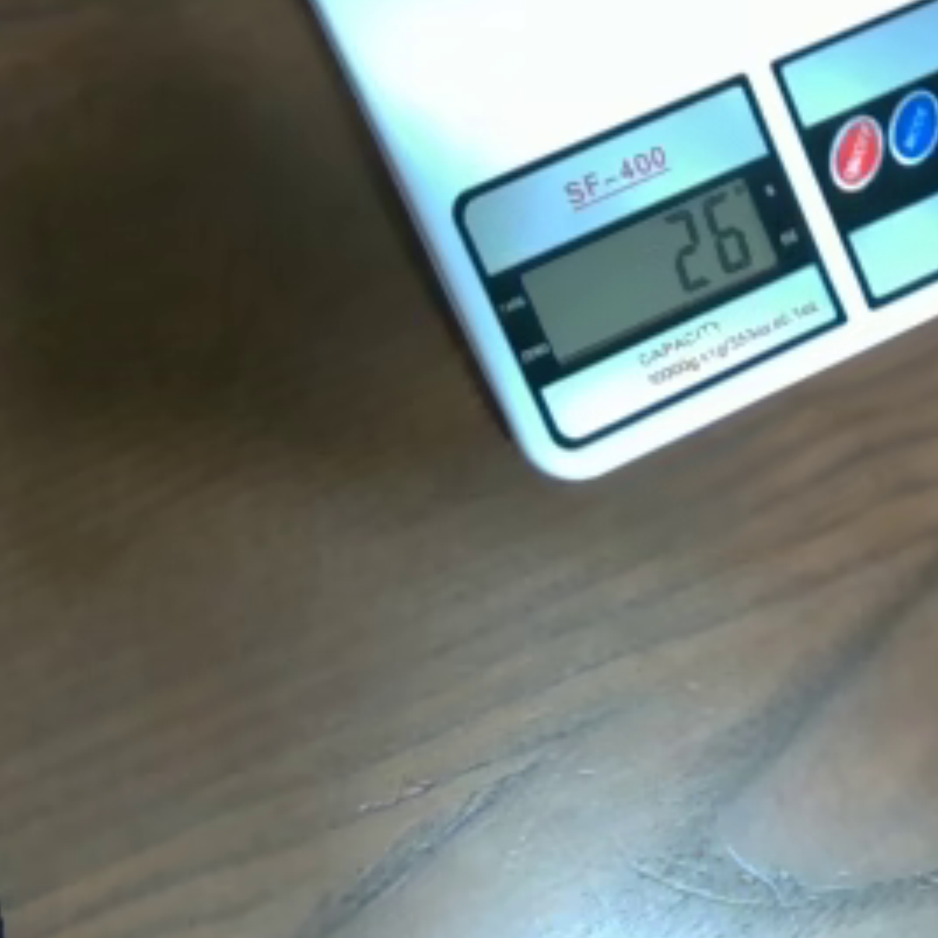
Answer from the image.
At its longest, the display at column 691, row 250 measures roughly two inches.
